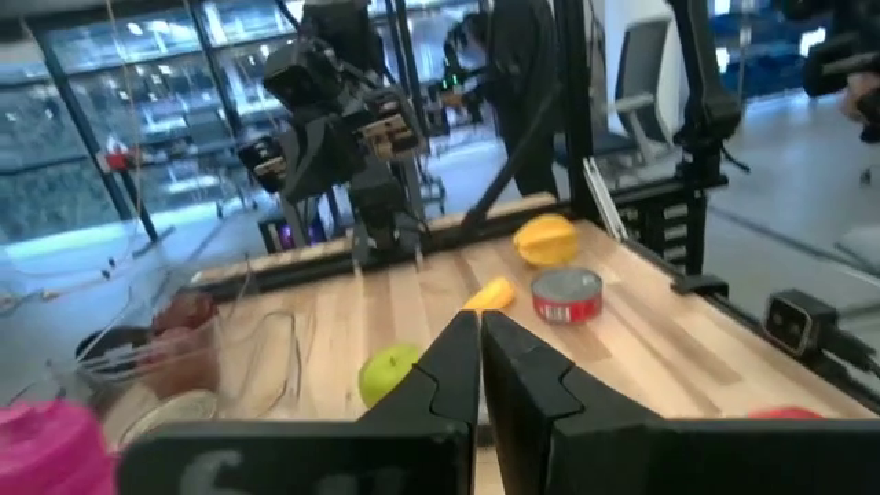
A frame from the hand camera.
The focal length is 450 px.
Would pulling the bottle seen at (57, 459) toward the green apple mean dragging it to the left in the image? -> No.
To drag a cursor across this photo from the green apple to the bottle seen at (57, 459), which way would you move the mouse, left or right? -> Left.
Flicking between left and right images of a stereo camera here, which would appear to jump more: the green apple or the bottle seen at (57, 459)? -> The bottle.
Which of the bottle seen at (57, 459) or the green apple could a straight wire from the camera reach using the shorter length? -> The bottle.
